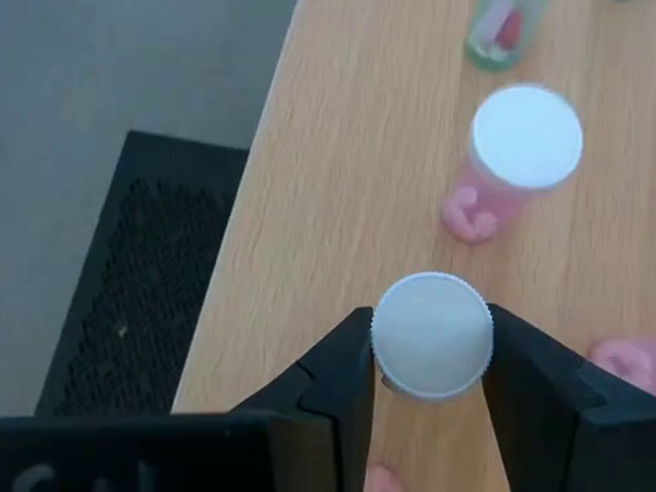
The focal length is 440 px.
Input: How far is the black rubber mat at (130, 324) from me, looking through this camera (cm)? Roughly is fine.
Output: ~54 cm
